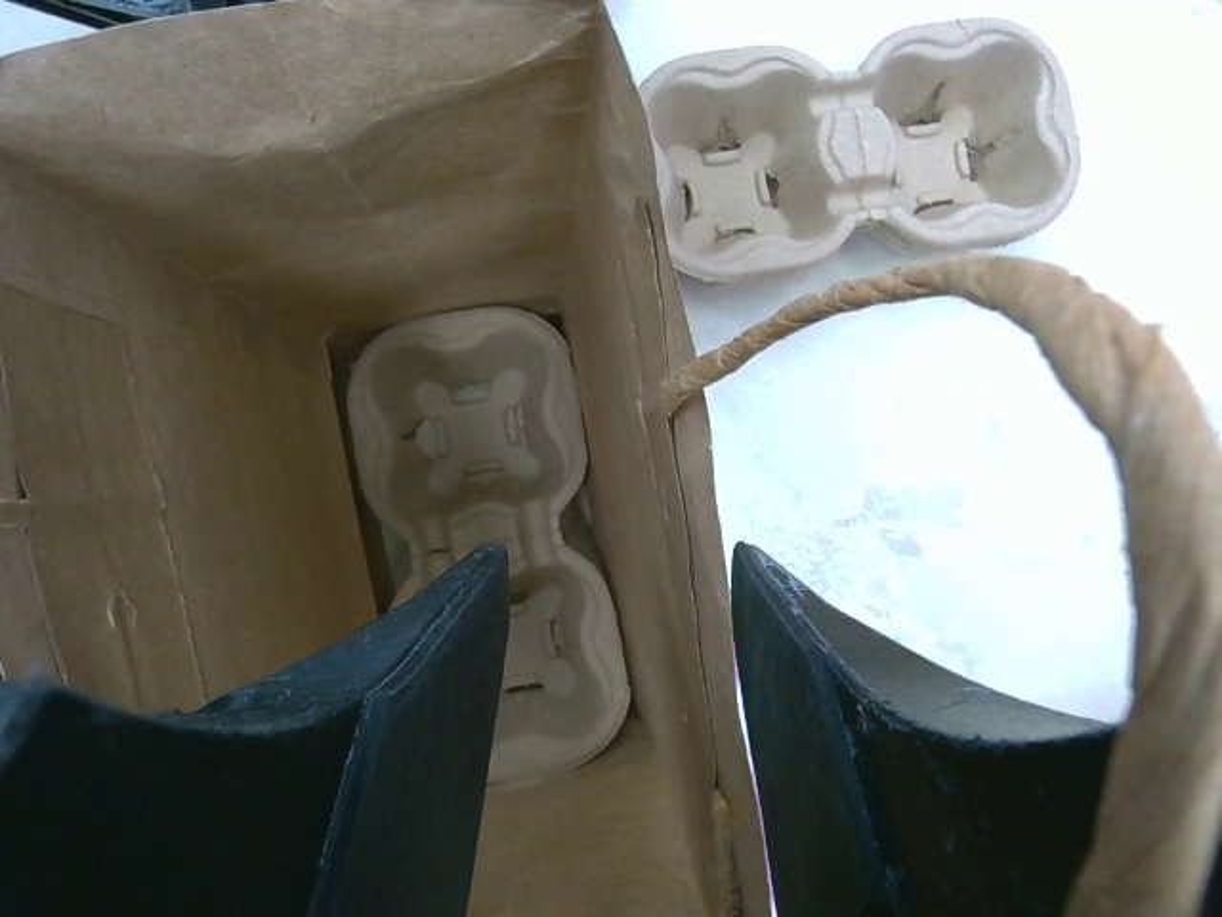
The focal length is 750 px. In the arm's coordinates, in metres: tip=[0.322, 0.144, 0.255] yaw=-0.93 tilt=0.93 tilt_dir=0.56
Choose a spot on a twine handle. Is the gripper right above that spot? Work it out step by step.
Twine handle: at (1148, 868)
Spot straight below the gripper: (579, 528)
Offset right in the image ≈ 0.016 m
Offset up in the image ≈ -0.007 m
Image right, in the arm's axes = (cos(yaw), sin(yaw)) = (cos(-0.93), sin(-0.93)) = (0.598, -0.802)
Image up, in the arm's axes = (-sin(yaw), cos(yaw)) = (0.802, 0.598)
Move = offset right * image right + offset up * image up = 0.016 * (0.598, -0.802) + (-0.007) * (0.802, 0.598) = (0.004, -0.017) m
Target = tip + move = (0.322, 0.144) + (0.004, -0.017) = (0.326, 0.127) m
Length of the move = sqrt(0.004^2 + (-0.017)^2) = 0.017 m
Lined up (within 0.02 m)? 0.017 < 0.02, so yes
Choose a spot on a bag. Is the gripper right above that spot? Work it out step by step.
Bag: at (249, 190)
Spot straight below the gripper: (579, 528)
Offset right in the image ≈ -0.094 m
Offset up in the image ≈ 0.095 m
Image right, in the arm's axes = (cos(yaw), sin(yaw)) = (cos(-0.93), sin(-0.93)) = (0.598, -0.802)
Image up, in the arm's axes = (-sin(yaw), cos(yaw)) = (0.802, 0.598)
Move = offset right * image right + offset up * image up = -0.094 * (0.598, -0.802) + 0.095 * (0.802, 0.598) = (0.020, 0.132) m
Target = tip + move = (0.322, 0.144) + (0.020, 0.132) = (0.342, 0.276) m
Length of the move = sqrt(0.020^2 + 0.132^2) = 0.134 m
Lined up (within 0.02 m)? 0.134 >= 0.02, so no
